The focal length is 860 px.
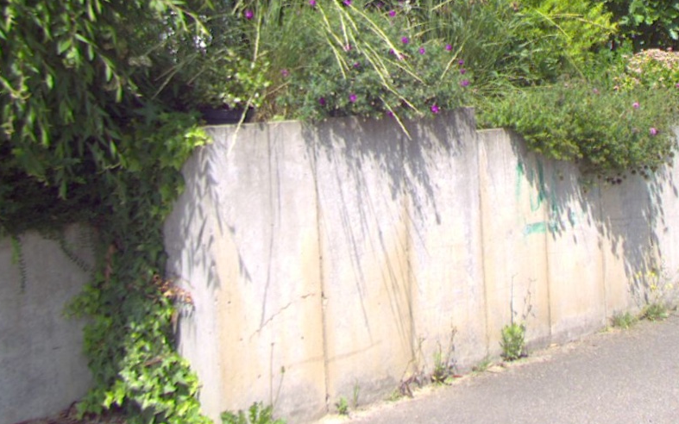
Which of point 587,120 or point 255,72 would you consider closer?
point 255,72

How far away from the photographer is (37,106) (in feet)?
10.3

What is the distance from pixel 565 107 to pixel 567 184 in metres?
0.45

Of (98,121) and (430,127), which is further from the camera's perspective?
(430,127)

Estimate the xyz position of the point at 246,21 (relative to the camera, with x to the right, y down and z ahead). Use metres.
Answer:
(-0.43, -0.83, 3.84)

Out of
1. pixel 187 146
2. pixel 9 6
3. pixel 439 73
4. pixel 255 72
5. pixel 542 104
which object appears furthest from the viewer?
pixel 542 104

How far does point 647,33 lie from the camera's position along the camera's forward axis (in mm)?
7478

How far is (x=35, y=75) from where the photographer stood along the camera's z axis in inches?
115

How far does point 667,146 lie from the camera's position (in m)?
4.69

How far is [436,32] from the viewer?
465cm

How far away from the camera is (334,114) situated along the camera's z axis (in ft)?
12.0

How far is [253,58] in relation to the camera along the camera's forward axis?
361 centimetres

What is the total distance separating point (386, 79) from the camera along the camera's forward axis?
12.4 feet

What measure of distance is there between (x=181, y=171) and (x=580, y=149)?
229 centimetres

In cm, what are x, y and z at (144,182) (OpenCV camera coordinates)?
(-79, -12, 354)

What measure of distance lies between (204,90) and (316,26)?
66 cm

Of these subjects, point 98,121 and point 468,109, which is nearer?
point 98,121

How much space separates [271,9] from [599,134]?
6.30ft

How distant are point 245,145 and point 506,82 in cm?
196

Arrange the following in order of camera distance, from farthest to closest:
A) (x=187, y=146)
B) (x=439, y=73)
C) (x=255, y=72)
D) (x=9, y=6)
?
(x=439, y=73) > (x=255, y=72) > (x=187, y=146) > (x=9, y=6)

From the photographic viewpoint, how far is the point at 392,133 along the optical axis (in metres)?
3.84

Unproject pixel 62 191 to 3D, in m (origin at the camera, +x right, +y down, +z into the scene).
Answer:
(-1.20, -0.09, 3.80)

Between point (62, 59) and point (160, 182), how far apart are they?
0.65 metres
